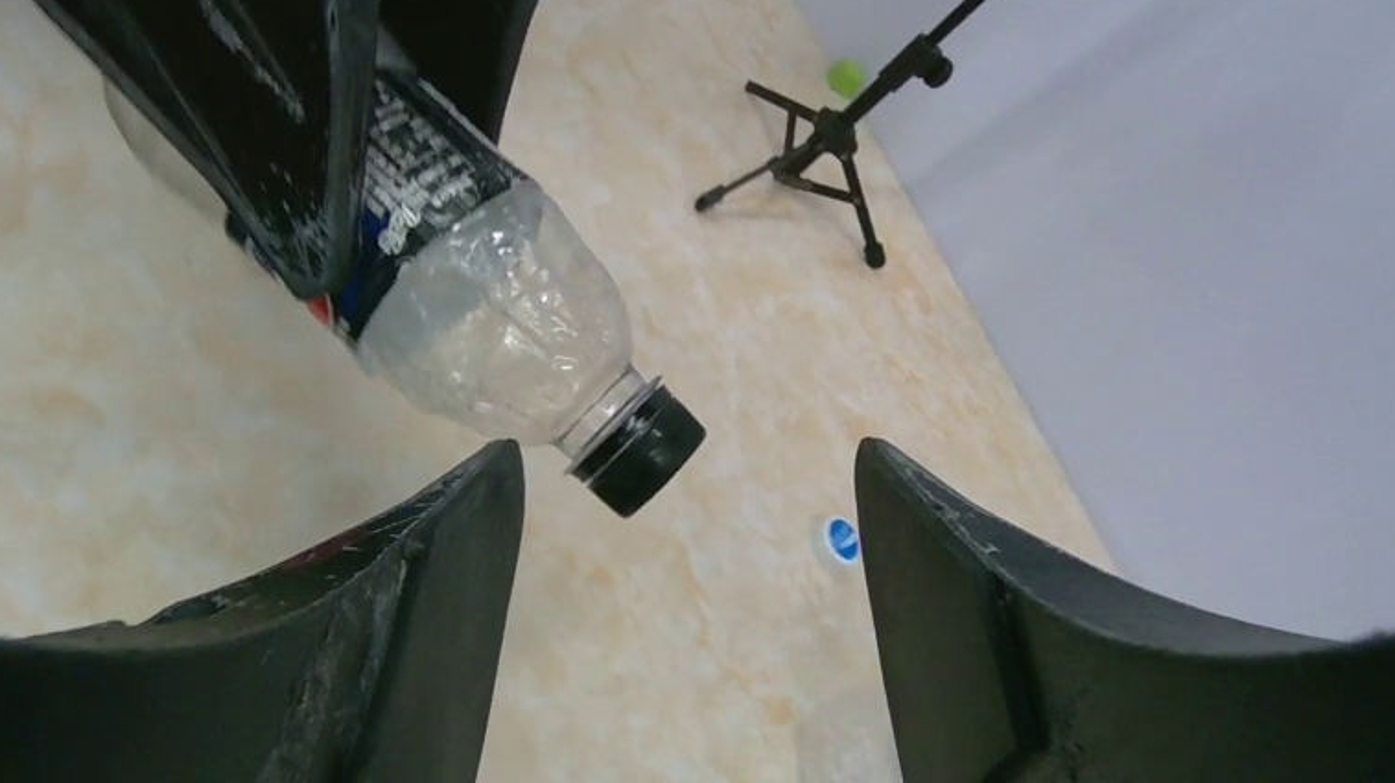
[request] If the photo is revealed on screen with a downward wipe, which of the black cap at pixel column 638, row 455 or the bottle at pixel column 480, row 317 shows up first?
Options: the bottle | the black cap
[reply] the bottle
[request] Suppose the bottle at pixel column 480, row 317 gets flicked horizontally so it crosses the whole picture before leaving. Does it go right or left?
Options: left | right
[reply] right
